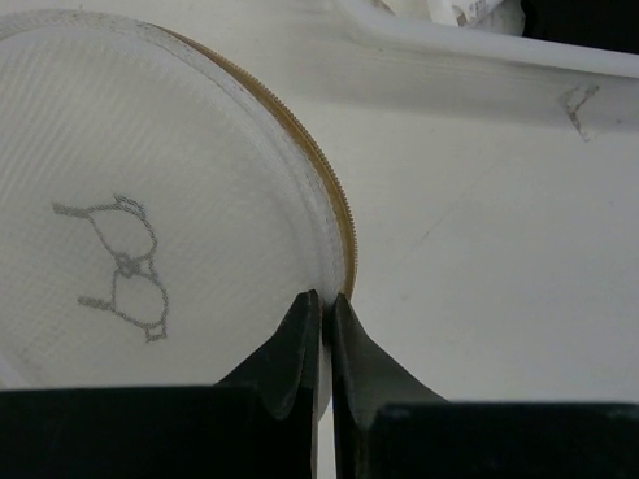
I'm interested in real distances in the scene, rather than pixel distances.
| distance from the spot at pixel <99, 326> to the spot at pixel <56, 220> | 0.04 m |
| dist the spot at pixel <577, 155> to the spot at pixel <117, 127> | 0.37 m |
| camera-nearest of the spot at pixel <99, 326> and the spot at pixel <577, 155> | the spot at pixel <99, 326> |
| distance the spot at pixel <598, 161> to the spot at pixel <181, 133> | 0.38 m |
